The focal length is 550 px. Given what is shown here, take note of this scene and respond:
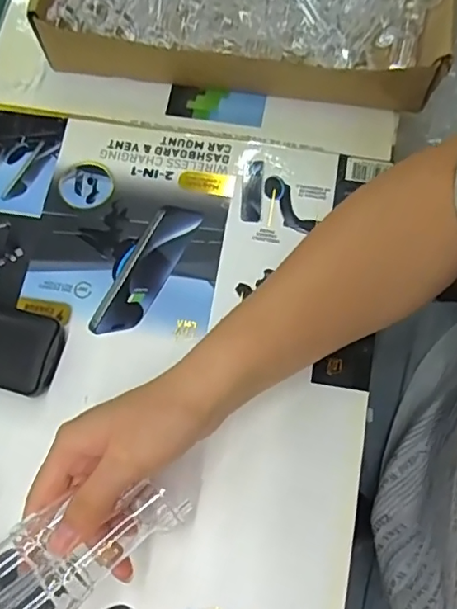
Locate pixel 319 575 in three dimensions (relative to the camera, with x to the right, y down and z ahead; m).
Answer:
(0.057, 0.171, 0.330)

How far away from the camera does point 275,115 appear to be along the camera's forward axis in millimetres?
451

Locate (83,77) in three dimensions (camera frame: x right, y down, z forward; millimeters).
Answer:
(-117, -180, 462)

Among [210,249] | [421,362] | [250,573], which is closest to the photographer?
[250,573]

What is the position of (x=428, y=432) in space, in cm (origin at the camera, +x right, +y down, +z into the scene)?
(17.4, 11.4, 47.4)

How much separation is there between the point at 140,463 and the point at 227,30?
1.079ft

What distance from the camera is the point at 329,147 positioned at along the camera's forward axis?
1.459 feet

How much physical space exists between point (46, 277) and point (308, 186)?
209 mm

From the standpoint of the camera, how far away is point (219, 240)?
41.8 centimetres

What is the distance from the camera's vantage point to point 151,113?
0.455 metres

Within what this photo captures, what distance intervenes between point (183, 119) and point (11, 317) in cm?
20.6

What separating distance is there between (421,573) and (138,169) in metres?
0.360

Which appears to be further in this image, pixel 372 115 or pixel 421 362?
pixel 421 362

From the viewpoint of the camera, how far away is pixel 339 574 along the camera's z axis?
330 millimetres

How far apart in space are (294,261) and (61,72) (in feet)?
0.873

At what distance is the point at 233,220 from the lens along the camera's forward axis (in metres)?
0.423

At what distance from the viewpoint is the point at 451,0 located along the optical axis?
422 mm

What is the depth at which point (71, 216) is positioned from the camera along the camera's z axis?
42.3 centimetres

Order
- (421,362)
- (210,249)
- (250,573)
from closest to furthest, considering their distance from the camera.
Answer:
(250,573) < (210,249) < (421,362)

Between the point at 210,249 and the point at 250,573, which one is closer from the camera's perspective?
the point at 250,573

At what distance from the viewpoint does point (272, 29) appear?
16.36 inches

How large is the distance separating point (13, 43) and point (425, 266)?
14.91 inches

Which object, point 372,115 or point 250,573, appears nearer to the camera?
point 250,573
